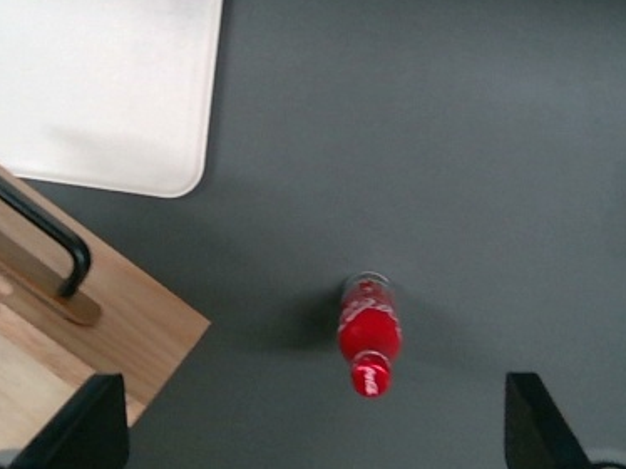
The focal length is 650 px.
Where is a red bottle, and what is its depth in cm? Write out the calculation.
Location: (369, 330)
Edges: (338, 335), (400, 335)
Apparent size = 400 - 338 = 62 px
Actual size: about 5.0 cm
Distance from the camera = focal length * actual size / apparent size = 650 * 5.0 / 62 = 52.4 cm
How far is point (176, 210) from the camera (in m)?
0.638
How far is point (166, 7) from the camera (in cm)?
61.4
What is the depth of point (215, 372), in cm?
65.8
